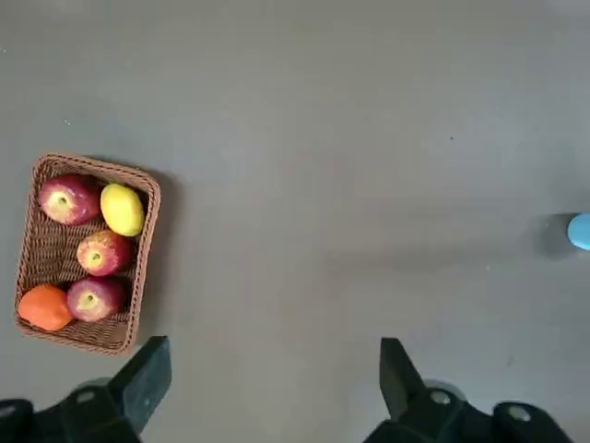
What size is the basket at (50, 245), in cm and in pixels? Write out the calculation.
Physical span ~ 30.1 cm
Opposite edges: (69, 344), (100, 161)
Apparent span = sqrt((100 - 69)**2 + (344 - 161)**2) = 186 px
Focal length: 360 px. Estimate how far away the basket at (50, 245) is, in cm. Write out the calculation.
Depth = focal length * physical span / apparent span = 360 * 30.1 / 186 = 58.3 cm
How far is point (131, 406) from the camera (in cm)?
10.9
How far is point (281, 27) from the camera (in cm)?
56.0
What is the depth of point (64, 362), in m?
0.63
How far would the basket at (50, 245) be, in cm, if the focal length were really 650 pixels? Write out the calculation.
Depth = focal length * physical span / apparent span = 650 * 30.1 / 186 = 105.2 cm
